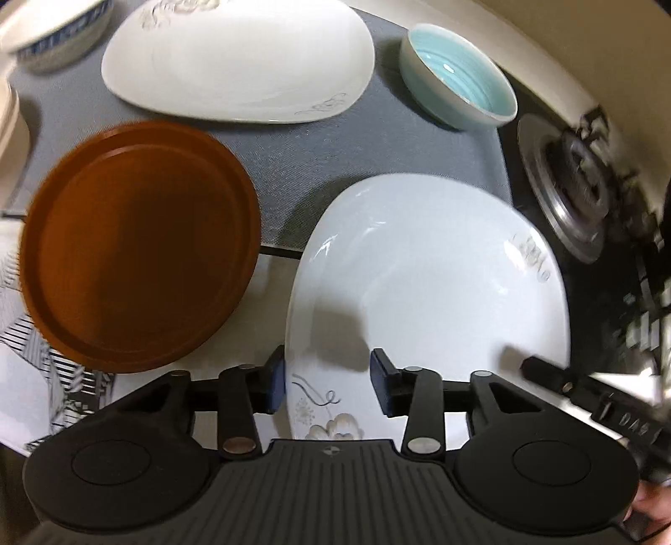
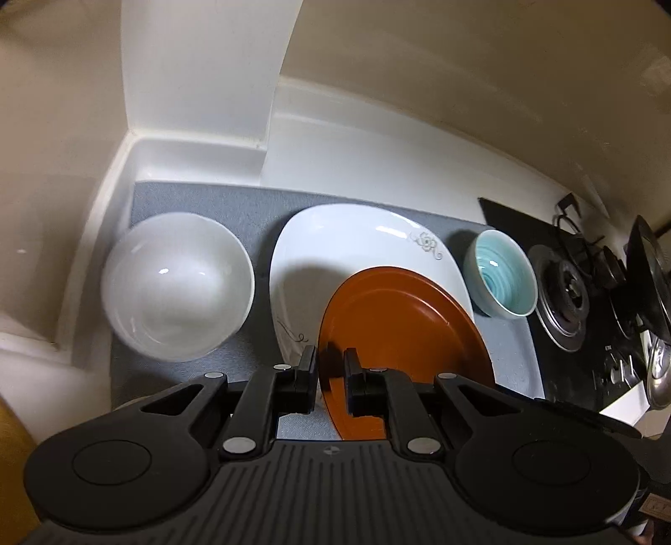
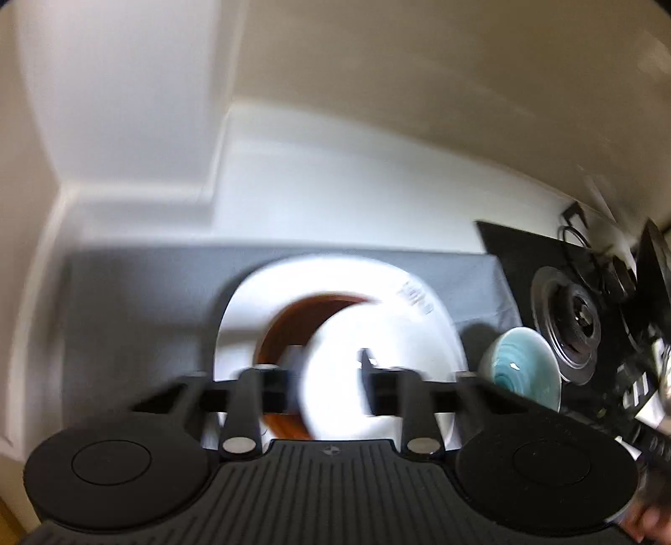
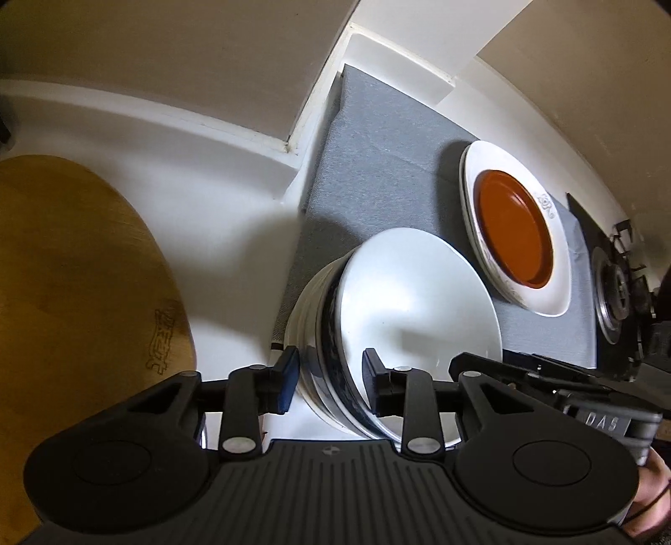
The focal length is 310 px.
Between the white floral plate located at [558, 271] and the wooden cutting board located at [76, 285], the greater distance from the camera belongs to the white floral plate.
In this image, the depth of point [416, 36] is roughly 26 cm.
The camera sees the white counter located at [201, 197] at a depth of 22 cm.
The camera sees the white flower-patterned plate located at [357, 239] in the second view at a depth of 34 cm.
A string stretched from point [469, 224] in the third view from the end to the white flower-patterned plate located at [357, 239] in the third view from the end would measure 21 cm.
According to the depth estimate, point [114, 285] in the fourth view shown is 18 cm from the camera.
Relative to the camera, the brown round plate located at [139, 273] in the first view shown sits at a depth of 15 cm.
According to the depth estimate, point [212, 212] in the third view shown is 29 cm from the camera.
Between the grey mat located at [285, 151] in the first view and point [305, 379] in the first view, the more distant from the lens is the grey mat located at [285, 151] in the first view.
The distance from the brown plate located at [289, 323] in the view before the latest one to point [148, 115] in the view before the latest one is 20 cm.
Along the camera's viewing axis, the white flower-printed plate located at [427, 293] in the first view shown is 19 cm out.
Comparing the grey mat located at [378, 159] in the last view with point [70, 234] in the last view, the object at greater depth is the grey mat located at [378, 159] in the last view.
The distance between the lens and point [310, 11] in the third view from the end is 27 cm.
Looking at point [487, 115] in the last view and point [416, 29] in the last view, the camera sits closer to point [416, 29] in the last view.
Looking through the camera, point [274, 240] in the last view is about 24 cm away.
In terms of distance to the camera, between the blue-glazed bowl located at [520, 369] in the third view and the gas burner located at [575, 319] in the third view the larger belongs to the gas burner.
